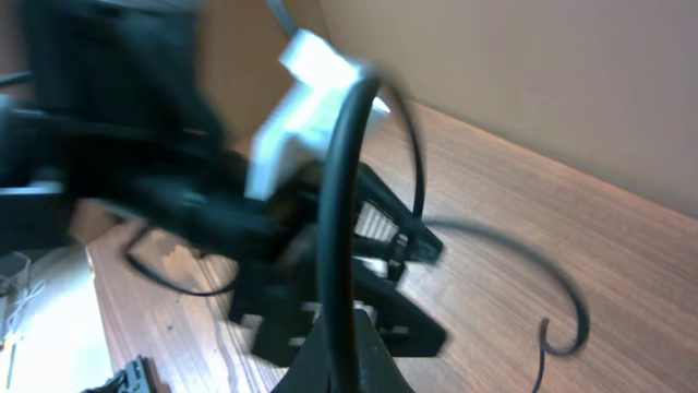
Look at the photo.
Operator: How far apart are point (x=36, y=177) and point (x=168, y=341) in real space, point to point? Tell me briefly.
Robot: The distance is about 0.530 m.
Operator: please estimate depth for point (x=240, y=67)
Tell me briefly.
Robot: The camera is 0.847 m from point (x=240, y=67).
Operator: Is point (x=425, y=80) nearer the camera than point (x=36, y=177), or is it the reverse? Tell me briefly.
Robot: Going with point (x=36, y=177).
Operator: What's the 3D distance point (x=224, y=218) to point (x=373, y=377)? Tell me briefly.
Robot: Roughly 0.125 m.
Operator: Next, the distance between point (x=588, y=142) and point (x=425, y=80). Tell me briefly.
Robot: Roughly 0.340 m in a straight line.
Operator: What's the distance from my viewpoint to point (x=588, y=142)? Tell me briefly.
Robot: Estimated at 0.556 m.
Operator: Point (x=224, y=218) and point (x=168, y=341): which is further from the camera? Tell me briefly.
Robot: Point (x=168, y=341) lies farther out.
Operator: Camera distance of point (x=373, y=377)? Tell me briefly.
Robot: Point (x=373, y=377) sits about 0.060 m away.
